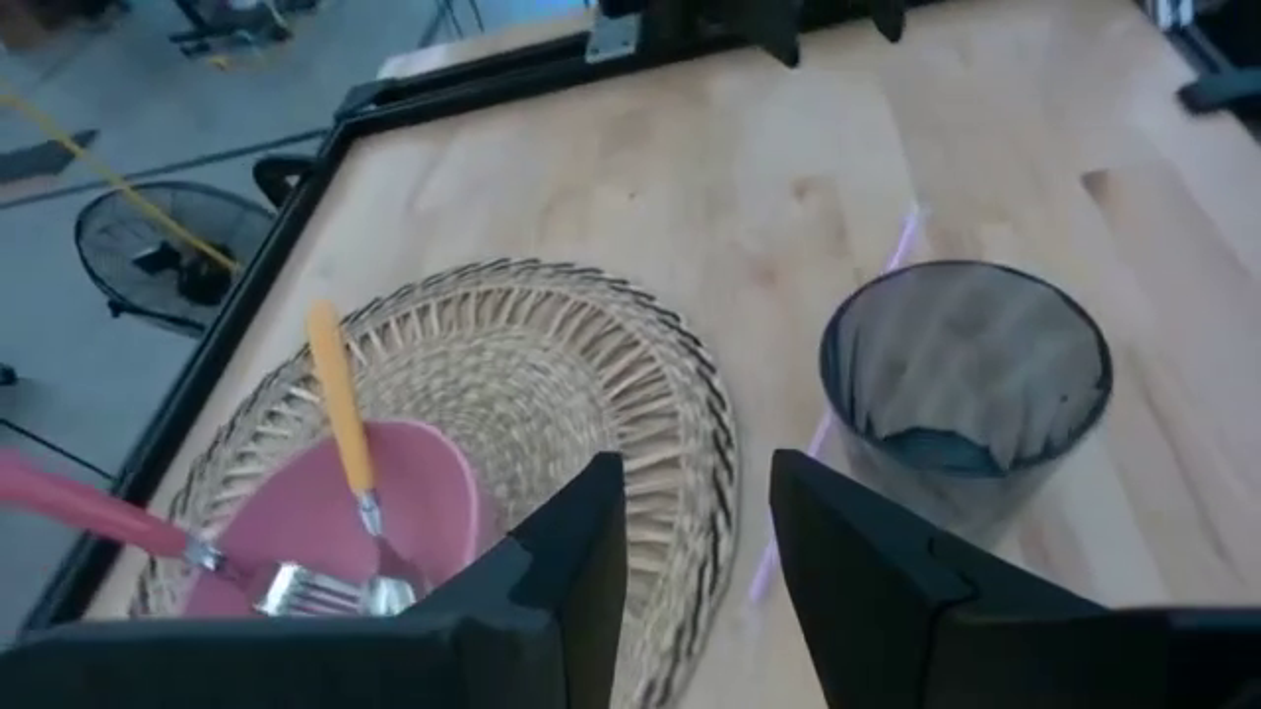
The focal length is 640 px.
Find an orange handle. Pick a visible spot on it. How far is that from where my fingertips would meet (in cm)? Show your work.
Where the fingertips would meet: pixel (695, 471), depth ≈ 11.0 cm
Orange handle: pixel (322, 318), depth ≈ 32.1 cm
Ahead = object depth - fingertip depth = 32.1 - 11.0 = 21.1 cm
Right of the fingertips ≈ -16.9 cm
Down from the fingertips ≈ -4.0 cm
Straight-line distance = √(ahead² + right² + down²) = √(21.1² + (-16.9)² + (-4.0)²) = 27.3 cm
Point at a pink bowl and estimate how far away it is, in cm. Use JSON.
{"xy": [296, 524], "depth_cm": 32.7}
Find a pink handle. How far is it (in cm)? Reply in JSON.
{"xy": [46, 493], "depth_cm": 26.3}
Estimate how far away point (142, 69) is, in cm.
406.4
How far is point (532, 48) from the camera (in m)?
0.668
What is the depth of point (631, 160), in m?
0.533
